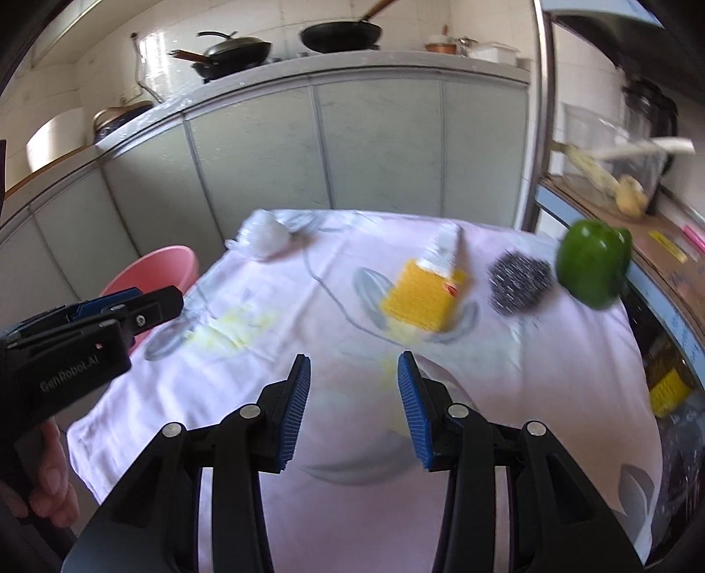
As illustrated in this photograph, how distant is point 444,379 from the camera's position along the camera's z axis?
7.30 inches

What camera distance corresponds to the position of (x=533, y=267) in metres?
0.202

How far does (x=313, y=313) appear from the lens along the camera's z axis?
0.250m

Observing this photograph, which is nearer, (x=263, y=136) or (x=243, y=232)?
(x=243, y=232)

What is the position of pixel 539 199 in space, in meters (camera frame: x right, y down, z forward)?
(0.347, -0.170, 0.399)

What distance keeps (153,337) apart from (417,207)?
88.0cm

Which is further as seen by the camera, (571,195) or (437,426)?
(571,195)

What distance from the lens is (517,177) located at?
872 millimetres

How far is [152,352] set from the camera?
218mm

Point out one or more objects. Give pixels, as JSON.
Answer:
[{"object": "clear tub", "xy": [617, 162]}]

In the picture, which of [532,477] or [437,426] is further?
[437,426]

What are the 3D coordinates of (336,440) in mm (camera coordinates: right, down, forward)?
(-12, 99, 160)

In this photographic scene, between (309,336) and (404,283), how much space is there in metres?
0.098

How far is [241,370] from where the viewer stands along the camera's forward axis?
0.683ft

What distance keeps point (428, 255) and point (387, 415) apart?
0.150m

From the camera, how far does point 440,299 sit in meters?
0.228

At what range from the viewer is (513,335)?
0.667ft

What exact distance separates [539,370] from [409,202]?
0.808 metres
